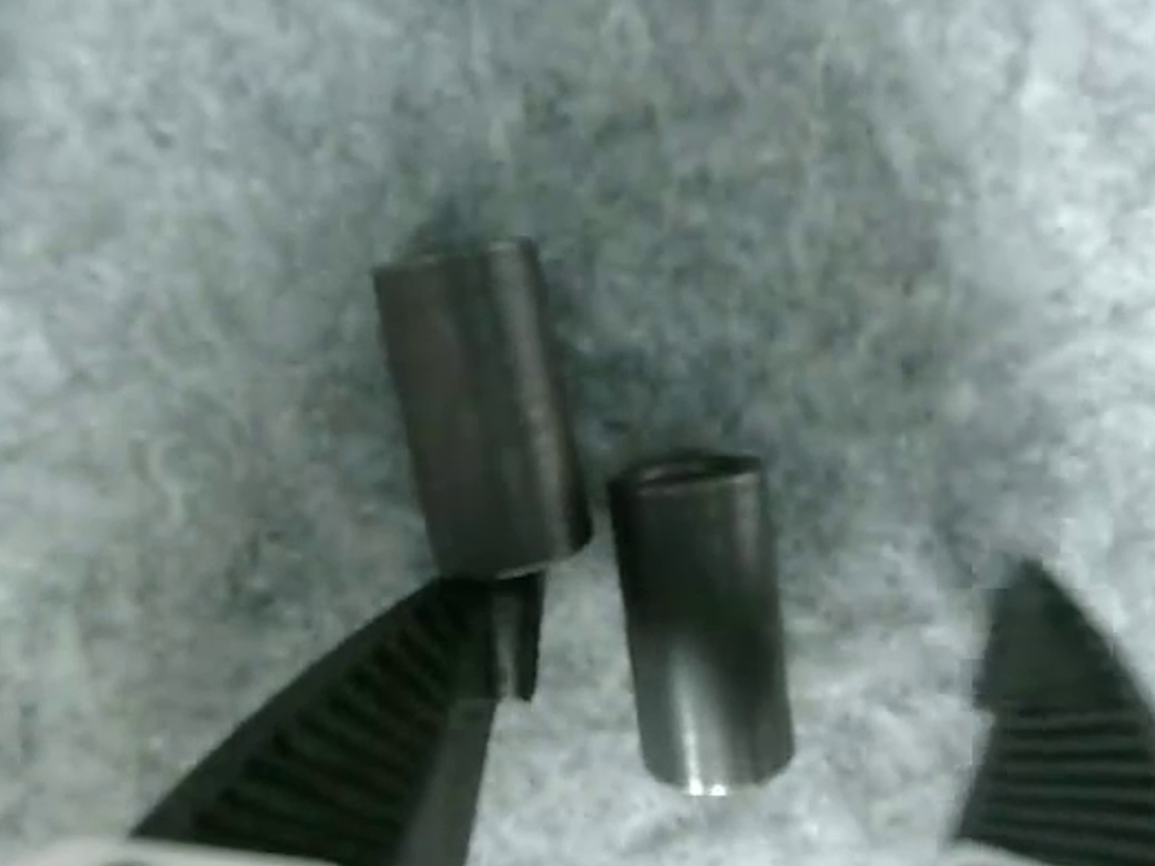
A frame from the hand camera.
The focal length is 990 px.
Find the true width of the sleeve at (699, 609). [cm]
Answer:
1.6 cm
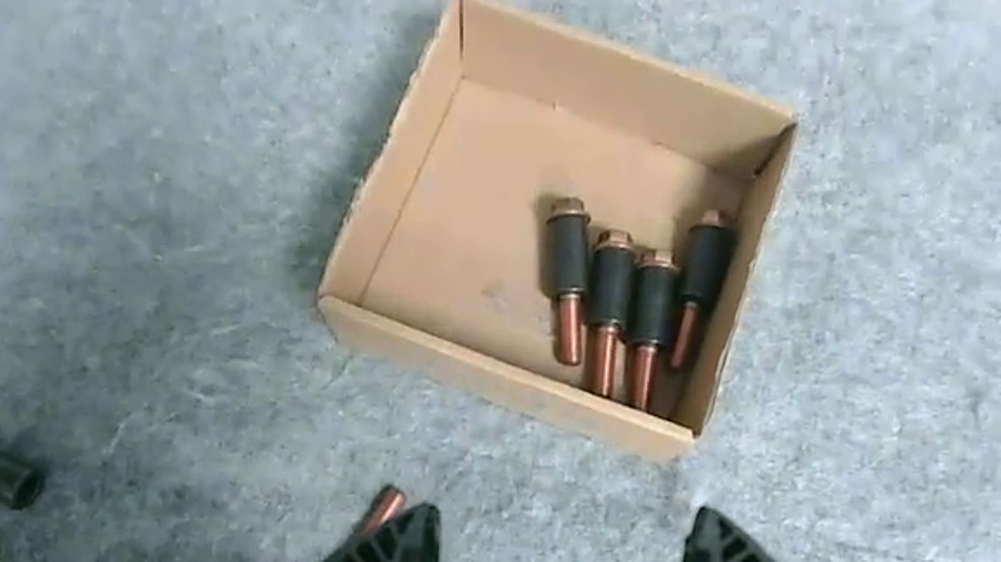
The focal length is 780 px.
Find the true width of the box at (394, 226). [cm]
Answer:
15.8 cm
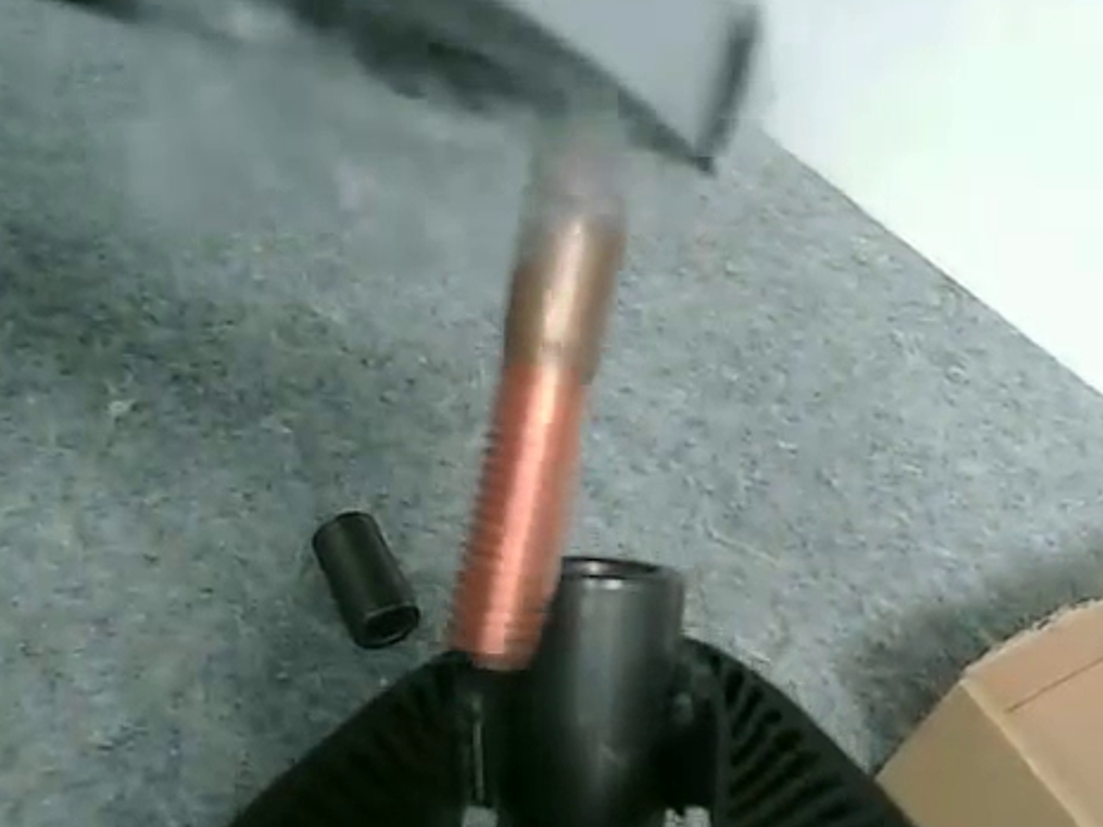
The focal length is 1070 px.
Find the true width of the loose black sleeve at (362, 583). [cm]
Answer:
1.9 cm
